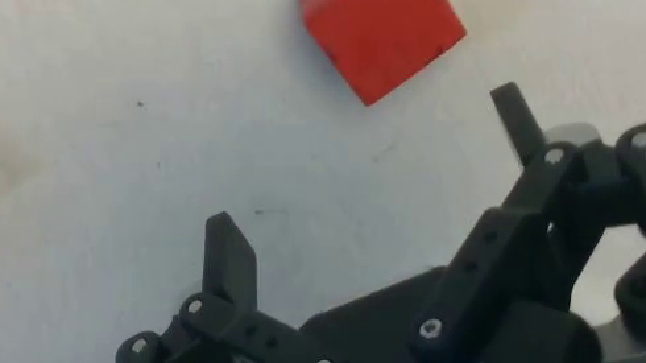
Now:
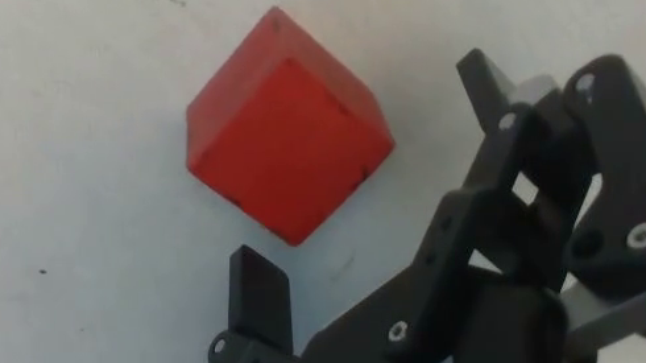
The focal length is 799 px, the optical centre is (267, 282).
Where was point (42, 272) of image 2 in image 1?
[139, 105]
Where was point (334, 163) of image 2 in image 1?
[416, 38]
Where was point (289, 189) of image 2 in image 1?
[375, 54]
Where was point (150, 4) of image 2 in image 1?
out of view
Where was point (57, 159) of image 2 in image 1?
[178, 5]
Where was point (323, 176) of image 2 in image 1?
[405, 48]
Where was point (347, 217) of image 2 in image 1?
[399, 106]
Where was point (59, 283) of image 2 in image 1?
[150, 118]
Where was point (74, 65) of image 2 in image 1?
out of view
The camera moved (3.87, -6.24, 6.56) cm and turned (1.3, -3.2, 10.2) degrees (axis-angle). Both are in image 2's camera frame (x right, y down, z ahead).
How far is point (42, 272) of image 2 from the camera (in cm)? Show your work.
Match in image 1: (139, 105)
Lens distortion: small
Without the rotation = (139, 105) rotated by (-1.3, 3.2, -10.2) degrees = (157, 146)
Parallax in y = 146 − 272 = -126 px
Pixels from centre = 146 − 282 = -136 px
Depth = (focal length × move down − pixels from centre × move ahead) ÷ parallax = (799 × (-6.24) − (-136) × 6.56) ÷ (-126) = (-4985.76 − (-892.16)) ÷ (-126) = -4093.6 ÷ (-126) = 32.5 cm
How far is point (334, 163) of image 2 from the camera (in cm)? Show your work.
Match in image 1: (416, 38)
Lens distortion: small
Without the rotation = (416, 38) rotated by (-1.3, 3.2, -10.2) degrees = (417, 29)
Parallax in y = 29 − 163 = -134 px
Pixels from centre = 29 − 282 = -253 px
Depth = (focal length × move down − pixels from centre × move ahead) ÷ parallax = (799 × (-6.24) − (-253) × 6.56) ÷ (-134) = (-4985.76 − (-1659.68)) ÷ (-134) = -3326.08 ÷ (-134) = 24.8 cm
